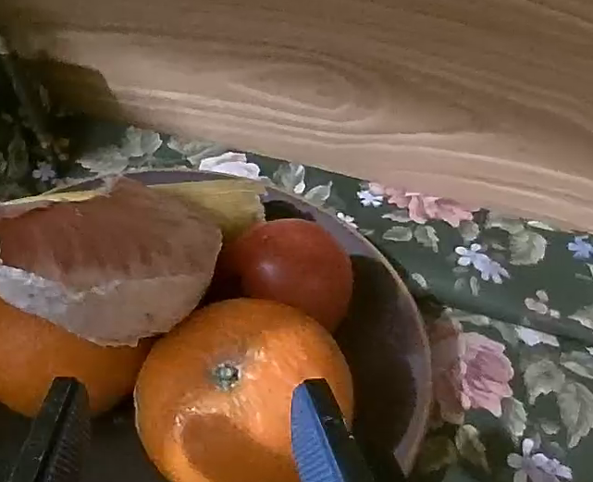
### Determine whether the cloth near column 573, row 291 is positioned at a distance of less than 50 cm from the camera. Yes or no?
yes

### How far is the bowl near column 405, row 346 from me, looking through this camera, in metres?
0.209 m

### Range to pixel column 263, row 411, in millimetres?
143 mm

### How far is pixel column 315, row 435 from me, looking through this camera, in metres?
0.104 m

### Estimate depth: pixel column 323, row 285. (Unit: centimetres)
19.3 cm

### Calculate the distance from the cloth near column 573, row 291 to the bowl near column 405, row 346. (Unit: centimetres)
11.0 cm

